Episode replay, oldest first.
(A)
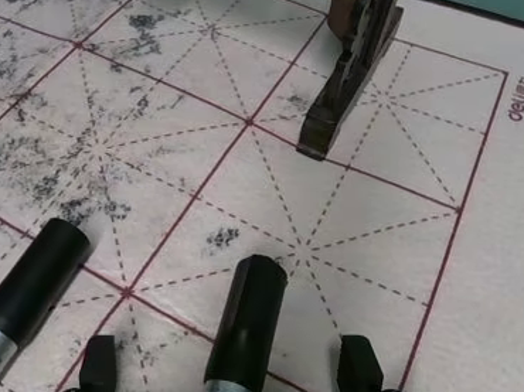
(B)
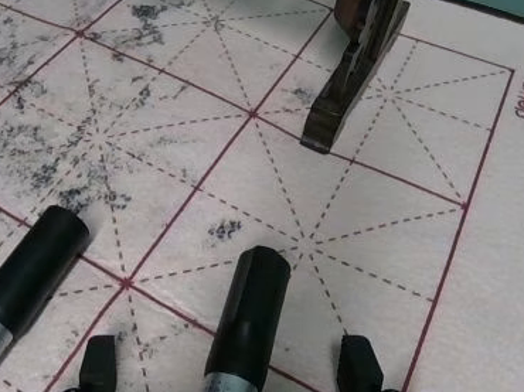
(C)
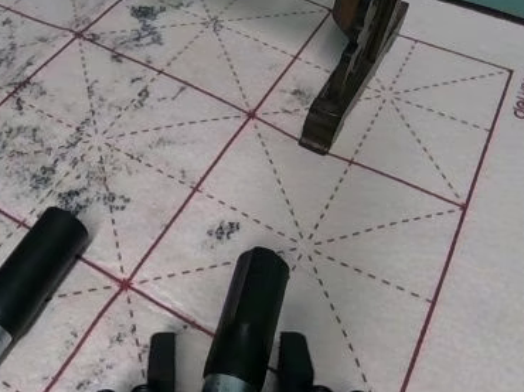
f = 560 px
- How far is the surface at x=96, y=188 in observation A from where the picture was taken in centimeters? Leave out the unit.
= 23.1
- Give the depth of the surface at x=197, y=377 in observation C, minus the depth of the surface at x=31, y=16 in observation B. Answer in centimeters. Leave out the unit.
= -9.6
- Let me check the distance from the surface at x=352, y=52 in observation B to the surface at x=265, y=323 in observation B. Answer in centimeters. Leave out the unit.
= 11.1
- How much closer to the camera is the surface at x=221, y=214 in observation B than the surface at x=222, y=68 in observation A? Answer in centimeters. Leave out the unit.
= 5.8
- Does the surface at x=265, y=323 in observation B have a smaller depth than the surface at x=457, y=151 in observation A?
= Yes
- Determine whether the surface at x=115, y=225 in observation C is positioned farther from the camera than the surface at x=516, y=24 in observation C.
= No
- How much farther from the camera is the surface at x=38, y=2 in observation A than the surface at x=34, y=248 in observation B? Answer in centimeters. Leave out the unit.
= 11.2
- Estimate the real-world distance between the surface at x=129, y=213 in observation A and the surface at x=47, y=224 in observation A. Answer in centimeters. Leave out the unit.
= 3.5
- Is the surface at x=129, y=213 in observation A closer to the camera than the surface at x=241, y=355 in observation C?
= No
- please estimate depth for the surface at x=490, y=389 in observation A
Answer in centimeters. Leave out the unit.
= 19.7
